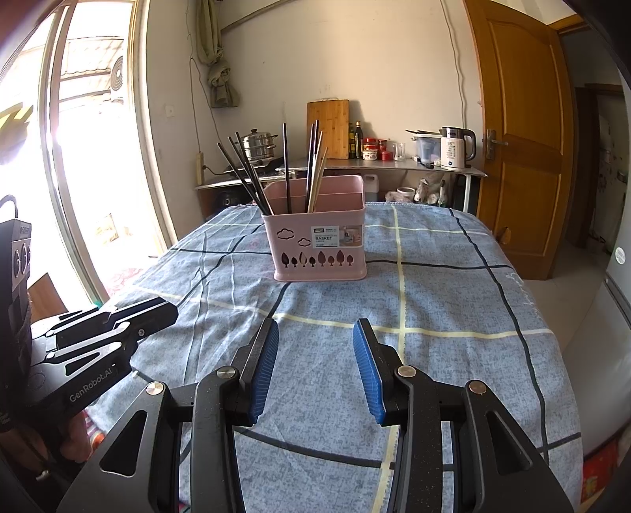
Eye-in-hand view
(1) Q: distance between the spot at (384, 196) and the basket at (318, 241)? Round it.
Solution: roughly 144 centimetres
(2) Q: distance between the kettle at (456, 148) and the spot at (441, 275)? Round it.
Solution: roughly 105 centimetres
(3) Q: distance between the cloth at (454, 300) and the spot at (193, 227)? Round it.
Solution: roughly 170 centimetres
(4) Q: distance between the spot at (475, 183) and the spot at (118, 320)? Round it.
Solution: roughly 160 centimetres
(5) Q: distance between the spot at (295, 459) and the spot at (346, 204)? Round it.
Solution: roughly 33 centimetres
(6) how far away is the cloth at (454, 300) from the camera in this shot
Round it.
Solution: roughly 29 centimetres
